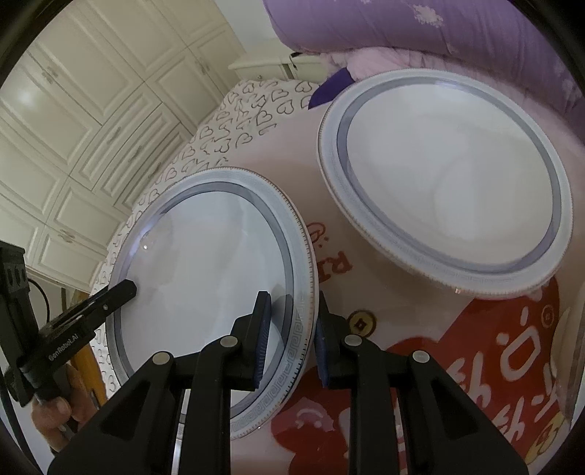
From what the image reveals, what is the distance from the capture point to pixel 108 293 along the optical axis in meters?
0.144

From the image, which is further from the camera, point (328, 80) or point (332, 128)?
point (328, 80)

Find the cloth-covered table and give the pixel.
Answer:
(420,329)

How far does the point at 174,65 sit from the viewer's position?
40.35 inches

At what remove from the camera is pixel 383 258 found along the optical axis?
4.81 inches

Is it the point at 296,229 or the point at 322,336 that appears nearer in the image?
the point at 322,336

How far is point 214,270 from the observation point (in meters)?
0.157

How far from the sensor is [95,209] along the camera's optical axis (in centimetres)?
114.6

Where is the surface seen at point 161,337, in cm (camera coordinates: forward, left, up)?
(14.7, 10.0, -7.7)

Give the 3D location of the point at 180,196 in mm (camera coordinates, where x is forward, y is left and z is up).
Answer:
(181, 95, 38)

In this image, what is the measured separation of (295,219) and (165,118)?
5.340 feet

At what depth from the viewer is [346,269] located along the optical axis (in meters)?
0.128

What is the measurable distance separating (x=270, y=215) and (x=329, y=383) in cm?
9.6

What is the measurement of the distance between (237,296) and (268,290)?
0.088ft

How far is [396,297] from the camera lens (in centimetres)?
11.1

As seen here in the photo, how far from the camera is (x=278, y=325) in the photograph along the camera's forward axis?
0.106m

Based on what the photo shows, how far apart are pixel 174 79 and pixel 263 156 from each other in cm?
155.0

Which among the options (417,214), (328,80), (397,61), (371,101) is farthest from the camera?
(328,80)
